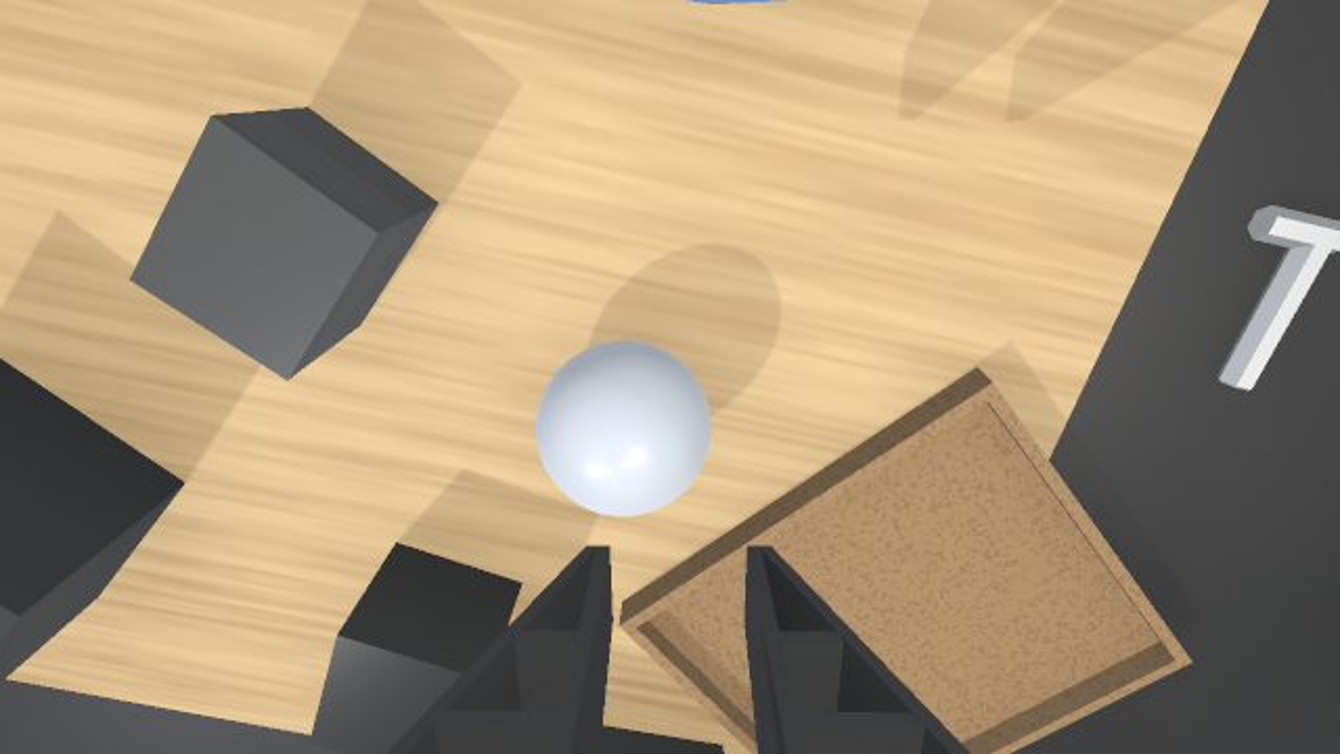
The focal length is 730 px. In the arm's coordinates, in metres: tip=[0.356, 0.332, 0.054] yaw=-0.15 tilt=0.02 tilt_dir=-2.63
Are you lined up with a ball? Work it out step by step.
Ball: at (622, 428)
Where the gripper would land: (683, 412)
Offset right in the image ≈ -0.013 m
Offset up in the image ≈ 0.000 m
Image right, in the arm's axes = (cos(yaw), sin(yaw)) = (cos(-0.15), sin(-0.15)) = (0.989, -0.149)
Image up, in the arm's axes = (-sin(yaw), cos(yaw)) = (0.149, 0.989)
Move = offset right × image right + offset up × image up = -0.013 × (0.989, -0.149) + 0.000 × (0.149, 0.989) = (-0.013, 0.002) m
New position = tip + move = (0.356, 0.332) + (-0.013, 0.002) = (0.343, 0.334) m
Distance to move = √((-0.013)² + 0.002²) = 0.013 m
Lined up (within 0.02 m)? 0.013 < 0.02, so yes
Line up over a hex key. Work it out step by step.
Hex key: at (1282, 287)
Where the gripper would land: (683, 412)
Offset right in the image ≈ 0.145 m
Offset up in the image ≈ 0.021 m
Image right, in the arm's axes = (cos(yaw), sin(yaw)) = (cos(-0.15), sin(-0.15)) = (0.989, -0.149)
Image up, in the arm's axes = (-sin(yaw), cos(yaw)) = (0.149, 0.989)
Move = offset right × image right + offset up × image up = 0.145 × (0.989, -0.149) + 0.021 × (0.149, 0.989) = (0.147, -0.001) m
New position = tip + move = (0.356, 0.332) + (0.147, -0.001) = (0.503, 0.331) m
Distance to move = √(0.147² + (-0.001)²) = 0.147 m
Lined up before moving (within 0.02 m)? 0.147 ≥ 0.02, so no
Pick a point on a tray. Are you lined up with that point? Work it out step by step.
Tray: at (930, 581)
Where the gripper would land: (683, 412)
Offset right in the image ≈ 0.072 m
Offset up in the image ≈ -0.069 m
Image right, in the arm's axes = (cos(yaw), sin(yaw)) = (cos(-0.15), sin(-0.15)) = (0.989, -0.149)
Image up, in the arm's axes = (-sin(yaw), cos(yaw)) = (0.149, 0.989)
Move = offset right × image right + offset up × image up = 0.072 × (0.989, -0.149) + (-0.069) × (0.149, 0.989) = (0.061, -0.079) m
New position = tip + move = (0.356, 0.332) + (0.061, -0.079) = (0.417, 0.253) m
Distance to move = √(0.061² + (-0.079)²) = 0.100 m
Lined up (within 0.02 m)? 0.100 ≥ 0.02, so no
